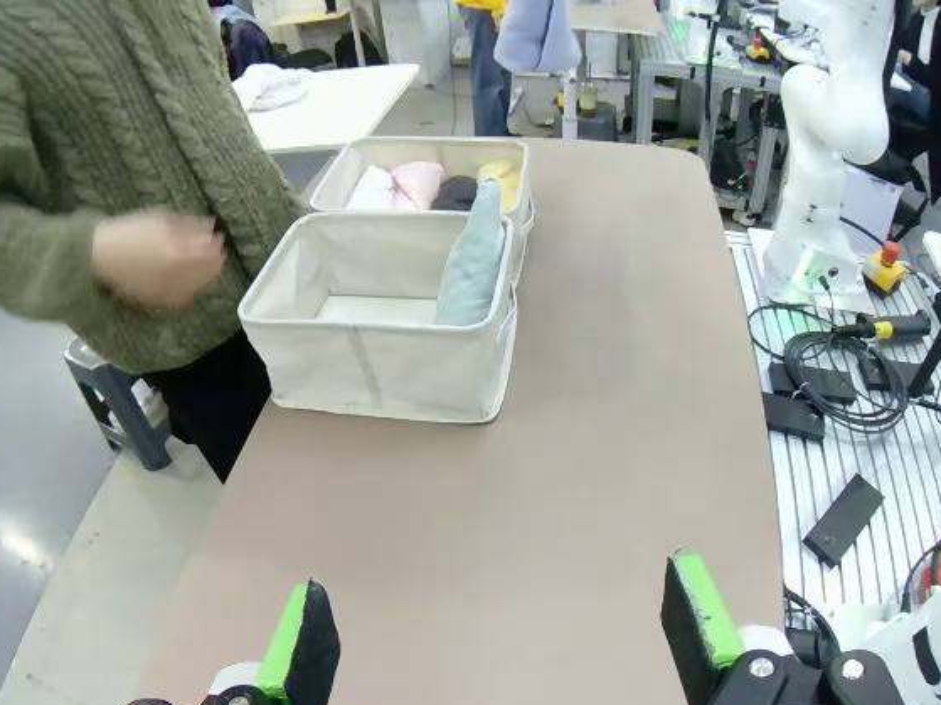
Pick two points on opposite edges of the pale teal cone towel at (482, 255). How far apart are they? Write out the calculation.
True size ≈ 5.5 cm
Opposite edges: (452, 248), (501, 260)
Size in the image = √((501 − 452)² + (260 − 248)²) = 50 px
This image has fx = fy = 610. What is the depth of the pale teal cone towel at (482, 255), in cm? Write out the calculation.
Depth = focal length × true size ÷ size in the image = 610 × 5.5 ÷ 50 = 67.1 cm
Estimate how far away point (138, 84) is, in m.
0.533
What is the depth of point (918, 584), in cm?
58.6
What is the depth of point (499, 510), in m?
0.605
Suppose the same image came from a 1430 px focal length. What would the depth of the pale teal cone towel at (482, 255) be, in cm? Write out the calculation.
Depth = focal length × true size ÷ size in the image = 1430 × 5.5 ÷ 50 = 157.3 cm
